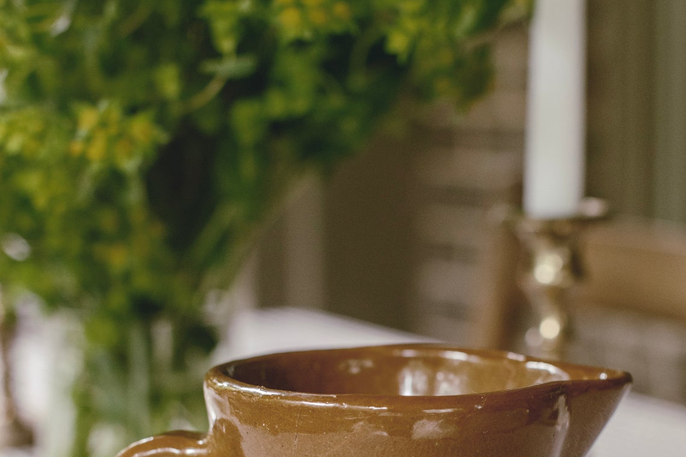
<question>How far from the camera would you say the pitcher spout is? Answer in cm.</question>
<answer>60.6 cm</answer>
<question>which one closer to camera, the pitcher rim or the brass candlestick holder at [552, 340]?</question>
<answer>the pitcher rim</answer>
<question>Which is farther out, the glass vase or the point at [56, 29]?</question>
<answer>the glass vase</answer>
